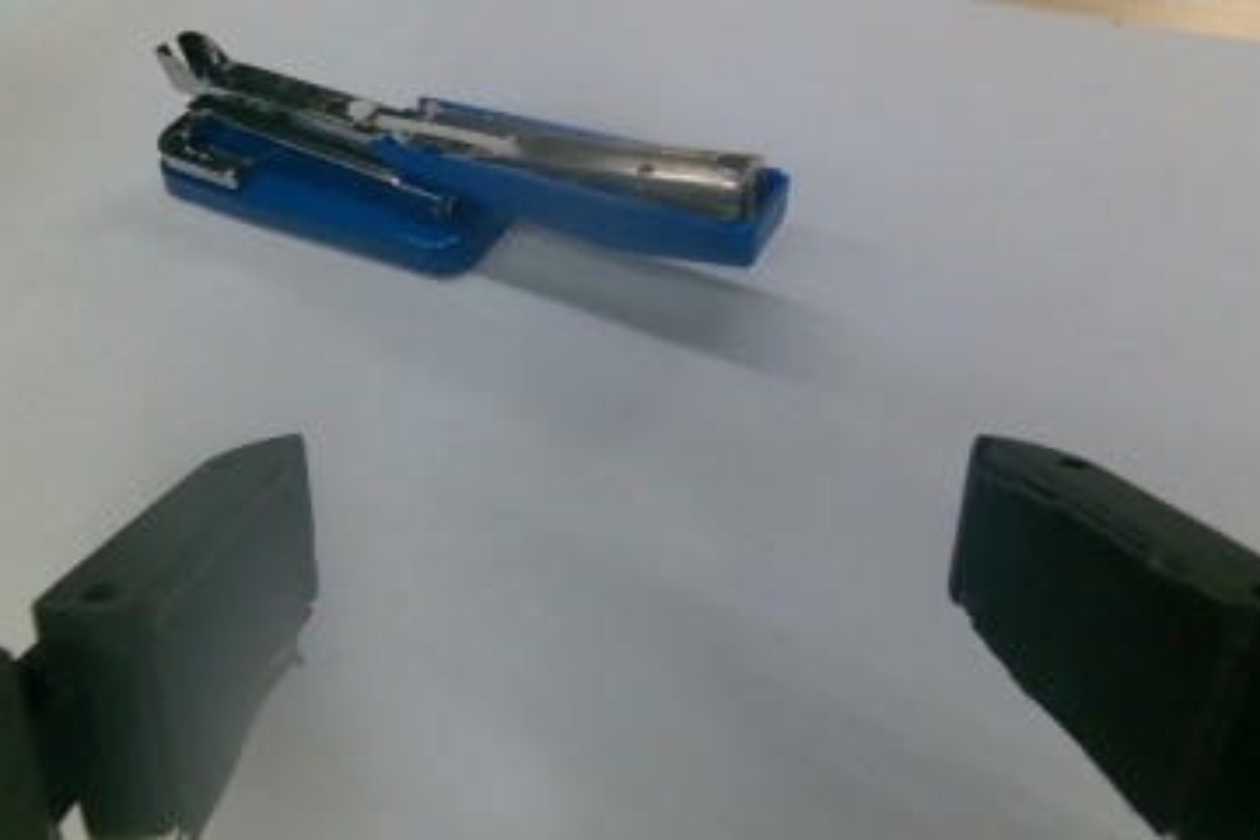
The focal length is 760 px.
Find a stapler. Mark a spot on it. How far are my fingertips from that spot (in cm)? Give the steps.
Where the fingertips would meet: at (622, 463), depth ~ 11.2 cm
Stapler: at (400, 183), depth ~ 22.1 cm
Ahead = object depth - fingertip depth = 22.1 - 11.2 = 10.9 cm
Right of the fingertips ~ -5.6 cm
Down from the fingertips ~ -7.5 cm
Straight-line distance = sqrt(ahead**2 + right**2 + down**2) = sqrt(10.9**2 + (-5.6)**2 + (-7.5)**2) = 14.4 cm
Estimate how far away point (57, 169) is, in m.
0.288
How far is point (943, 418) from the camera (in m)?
0.174
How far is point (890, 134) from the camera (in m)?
0.238
